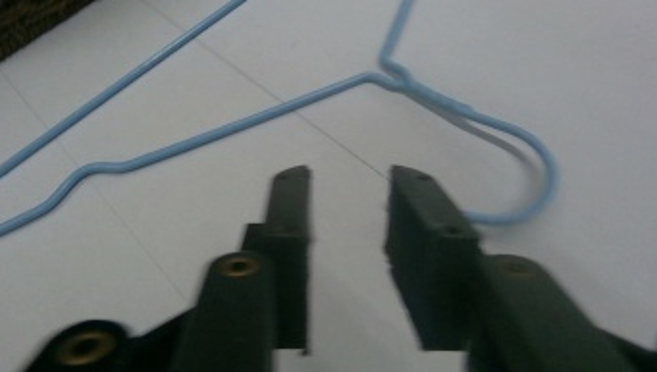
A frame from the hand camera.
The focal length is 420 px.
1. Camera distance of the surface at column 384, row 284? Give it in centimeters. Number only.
15.8
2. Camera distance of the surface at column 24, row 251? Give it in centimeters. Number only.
17.8
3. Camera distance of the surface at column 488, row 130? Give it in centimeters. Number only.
18.7
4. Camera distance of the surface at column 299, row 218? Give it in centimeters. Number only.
8.4
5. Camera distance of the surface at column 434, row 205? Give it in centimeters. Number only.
8.4
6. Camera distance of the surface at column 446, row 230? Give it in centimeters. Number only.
7.5
